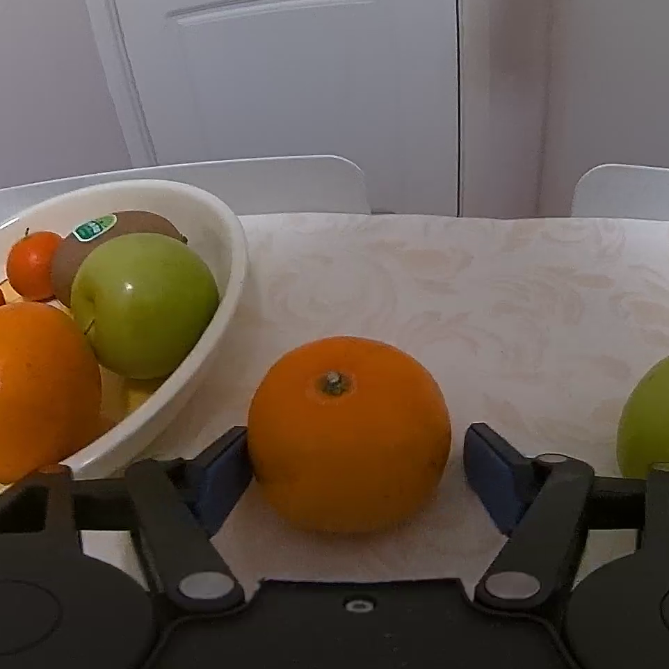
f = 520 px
**Identify whichever of the orange at 350,434 and the kiwi lies farther from the camera.
A: the kiwi
B: the orange**
A

**Teleop here, how wide is the orange at 350,434 so I can set the jaws?
A: 17 centimetres
B: 5 centimetres
C: 10 centimetres**
B

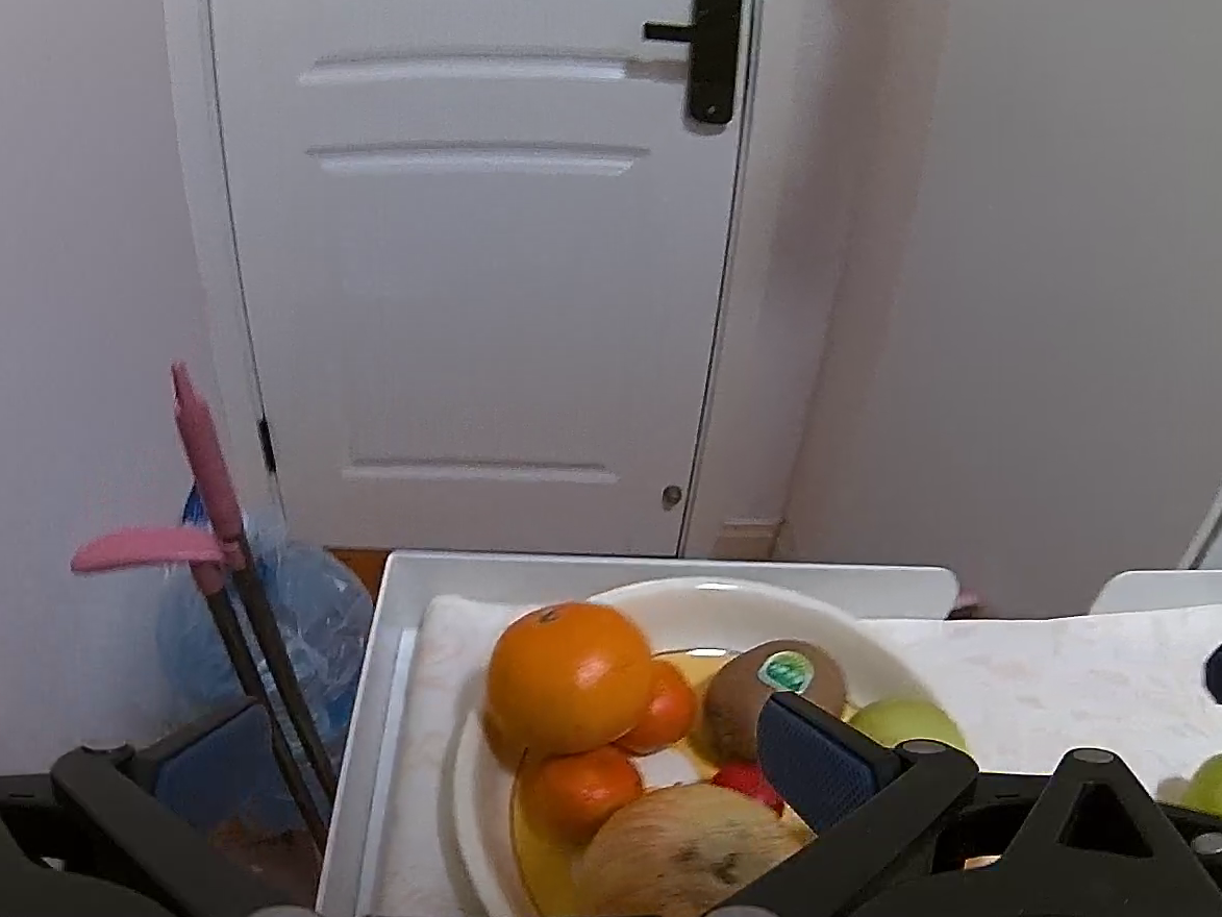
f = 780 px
**Identify whichever of the white bowl and the orange at 573,667 lies farther from the camera.
A: the white bowl
B: the orange**
A

